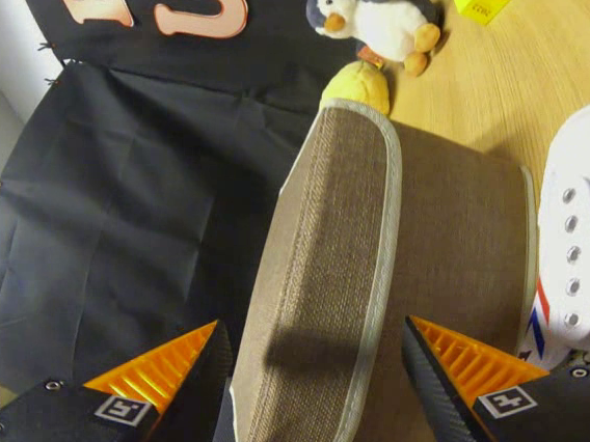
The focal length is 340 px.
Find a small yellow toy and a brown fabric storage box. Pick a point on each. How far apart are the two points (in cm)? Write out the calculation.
Small yellow toy: pixel (356, 84), depth ≈ 55.8 cm
Brown fabric storage box: pixel (457, 236), depth ≈ 17.9 cm
Difference in the image plane ≈ 23.2 cm
Depth difference = 55.8 - 17.9 = 37.9 cm
Straight-line distance = sqrt(difference in the image plane^2 + depth difference^2) = sqrt(23.2^2 + 37.9^2) = 44.4 cm
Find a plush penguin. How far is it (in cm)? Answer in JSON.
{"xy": [377, 22], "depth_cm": 44.5}
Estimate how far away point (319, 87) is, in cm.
108.5
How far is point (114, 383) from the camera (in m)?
0.08
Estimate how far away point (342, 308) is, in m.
0.14
